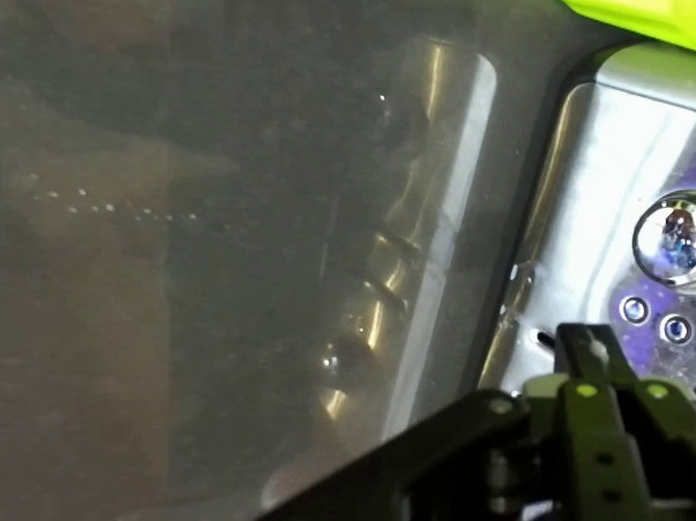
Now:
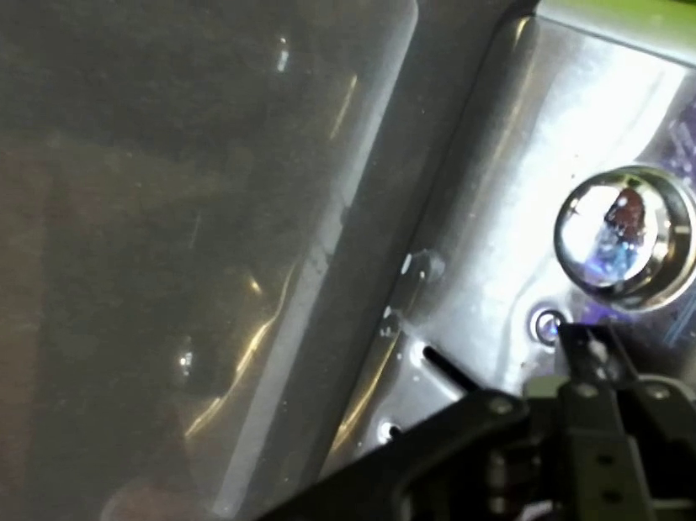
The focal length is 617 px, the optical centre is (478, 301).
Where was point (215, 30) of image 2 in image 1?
[373, 130]
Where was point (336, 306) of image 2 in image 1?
[460, 308]
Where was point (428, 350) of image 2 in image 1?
[541, 335]
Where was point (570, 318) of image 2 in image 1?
[648, 302]
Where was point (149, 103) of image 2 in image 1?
[336, 188]
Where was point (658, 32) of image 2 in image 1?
[692, 91]
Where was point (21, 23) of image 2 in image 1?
[265, 155]
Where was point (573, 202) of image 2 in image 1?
[645, 219]
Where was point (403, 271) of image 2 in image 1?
[512, 278]
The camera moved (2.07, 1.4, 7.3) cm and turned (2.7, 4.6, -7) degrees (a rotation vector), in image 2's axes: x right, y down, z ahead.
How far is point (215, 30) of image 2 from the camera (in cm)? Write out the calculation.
Same point in image 1: (373, 130)
Lens distortion: small
With the camera's turn undone = (373, 130) rotated by (-2.7, -4.6, 7) degrees = (343, 144)
Disparity in x = 343 - 215 = 128 px
Pixels from centre = 343 - 478 = -135 px
Depth = (focal length * move right - pixels from centre * move ahead) / disparity = (617 * 2.07 - (-135) * 7.3) / 128 = (1277.19 - (-985.5)) / 128 = 2262.69 / 128 = 17.7 cm
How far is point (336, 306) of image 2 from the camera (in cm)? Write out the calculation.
Same point in image 1: (460, 308)
Lens distortion: small
With the camera's turn undone = (460, 308) rotated by (-2.7, -4.6, 7) degrees = (408, 332)
Disparity in x = 408 - 336 = 72 px
Pixels from centre = 408 - 478 = -70 px
Depth = (focal length * move right - pixels from centre * move ahead) / disparity = (617 * 2.07 - (-70) * 7.3) / 72 = (1277.19 - (-511)) / 72 = 1788.19 / 72 = 24.8 cm
